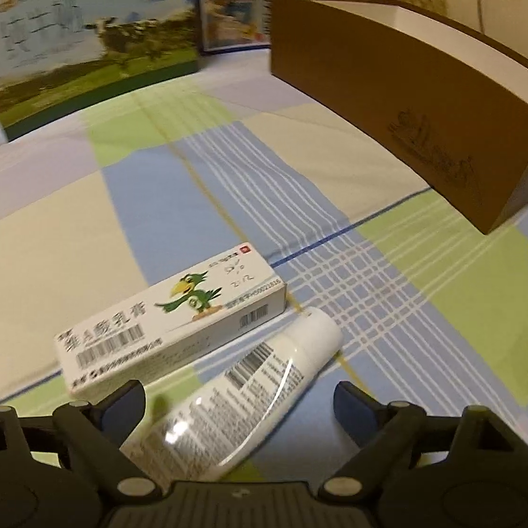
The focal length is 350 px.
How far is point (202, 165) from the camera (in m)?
0.282
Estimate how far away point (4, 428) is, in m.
0.074
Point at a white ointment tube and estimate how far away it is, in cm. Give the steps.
Position in the image: (245, 393)
Opposite edges: (218, 374), (268, 434)
Apparent size = √((268 - 218)² + (434 - 374)²) = 78 px
True size ≈ 3.8 cm
Distance from the camera = focal length · true size / apparent size = 350 · 3.8 / 78 = 17.1 cm
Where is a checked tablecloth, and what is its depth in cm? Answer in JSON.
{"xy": [463, 303], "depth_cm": 20.3}
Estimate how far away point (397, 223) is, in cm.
24.4
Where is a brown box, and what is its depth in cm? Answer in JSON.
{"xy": [430, 109], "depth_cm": 22.6}
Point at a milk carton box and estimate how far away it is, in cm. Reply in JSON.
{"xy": [84, 62], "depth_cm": 31.7}
